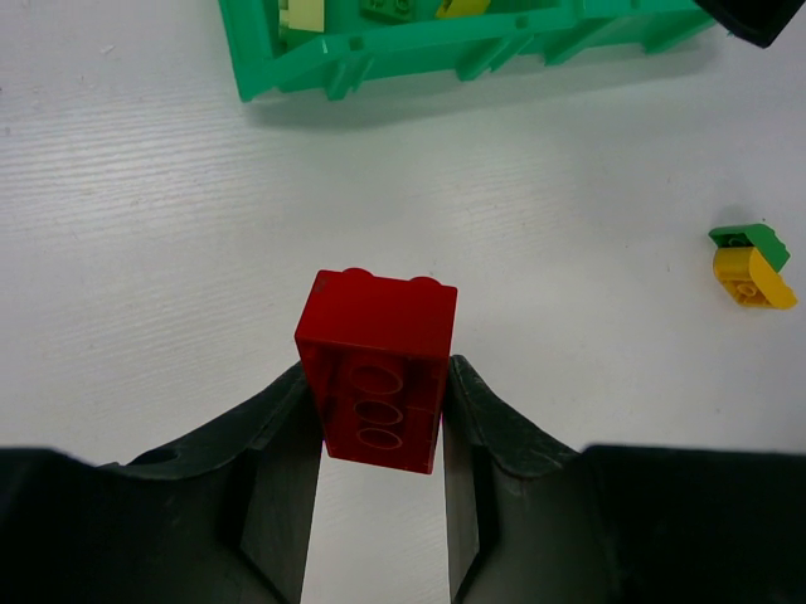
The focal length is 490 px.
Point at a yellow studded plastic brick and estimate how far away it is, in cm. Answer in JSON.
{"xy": [748, 277], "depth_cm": 36.8}
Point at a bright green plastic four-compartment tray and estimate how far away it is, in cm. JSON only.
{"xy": [359, 49], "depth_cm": 23.3}
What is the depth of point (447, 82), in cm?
32.4
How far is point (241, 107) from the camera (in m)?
0.292
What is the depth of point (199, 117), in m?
0.286
